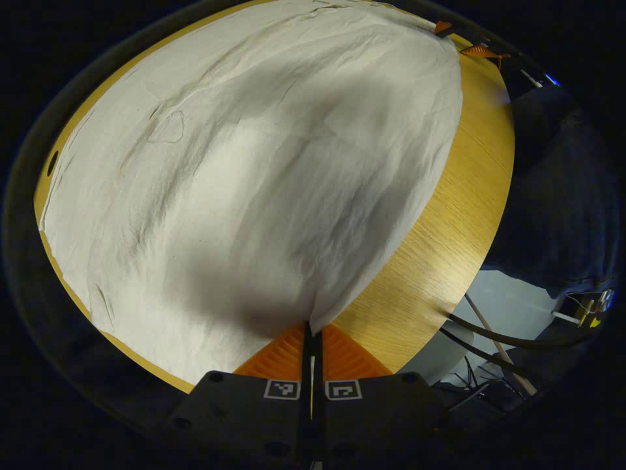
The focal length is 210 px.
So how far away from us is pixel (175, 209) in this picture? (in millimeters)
92 millimeters.

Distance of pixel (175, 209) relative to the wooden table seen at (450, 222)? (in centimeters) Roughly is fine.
15 centimeters.

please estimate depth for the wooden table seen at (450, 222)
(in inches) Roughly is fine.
4 inches.

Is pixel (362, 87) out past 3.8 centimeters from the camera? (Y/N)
Y.

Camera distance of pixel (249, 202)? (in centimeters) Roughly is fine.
10 centimeters.

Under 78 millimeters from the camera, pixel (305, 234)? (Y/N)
N.

